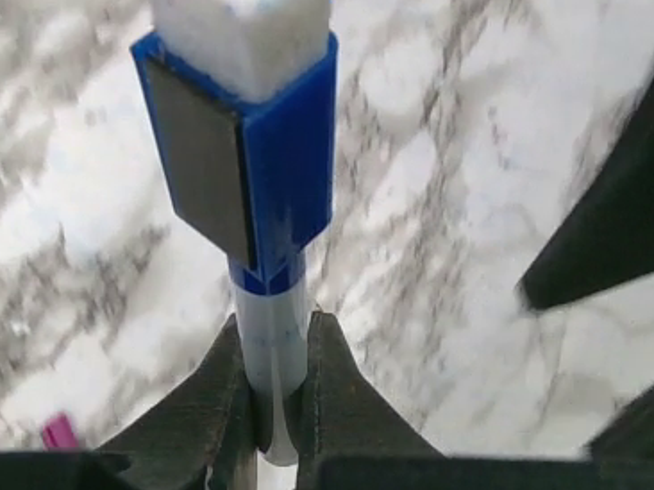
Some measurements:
In this picture, how far from the camera is the blue cap located at x=249, y=170? Reply in plain English.
The estimated depth of the blue cap located at x=249, y=170 from the camera is 8.2 cm.

Say which is more distant from the camera: pixel x=234, y=485 or the pen located at x=272, y=322. Reply in plain English.
As for pixel x=234, y=485 and the pen located at x=272, y=322, the farther away is the pen located at x=272, y=322.

How do pixel x=524, y=437 and pixel x=227, y=426 compare, which is closer to the camera? Reply in plain English.
Of pixel x=524, y=437 and pixel x=227, y=426, the lower depth value goes to pixel x=227, y=426.

Quick one: pixel x=510, y=202 nearer the lens than pixel x=545, y=285? Reply YES or NO.
NO

closest to cam between pixel x=138, y=154 and pixel x=256, y=15? Reply in plain English.
In the depth comparison of pixel x=138, y=154 and pixel x=256, y=15, the closer one is pixel x=256, y=15.

